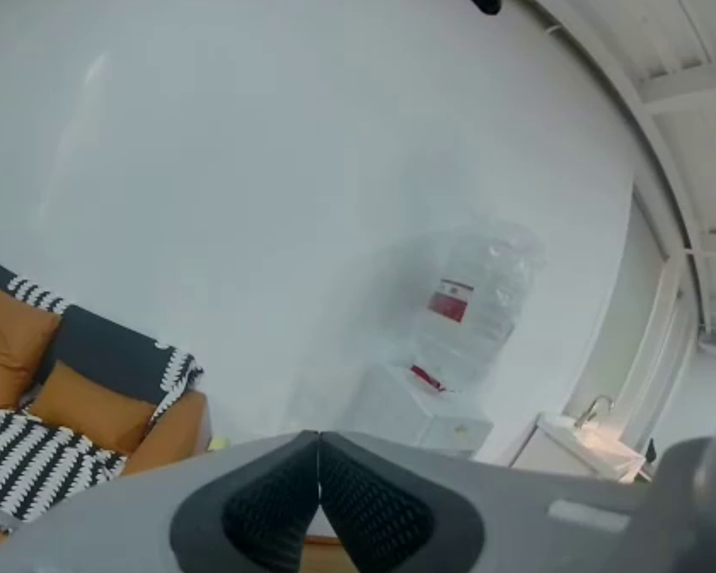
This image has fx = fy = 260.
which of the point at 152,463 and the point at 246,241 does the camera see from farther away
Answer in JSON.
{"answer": "point at 246,241"}
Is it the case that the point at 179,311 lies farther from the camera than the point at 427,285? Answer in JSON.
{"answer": false}
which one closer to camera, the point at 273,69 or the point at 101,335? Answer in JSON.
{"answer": "point at 101,335"}
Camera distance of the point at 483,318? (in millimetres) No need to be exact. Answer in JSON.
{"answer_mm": 661}
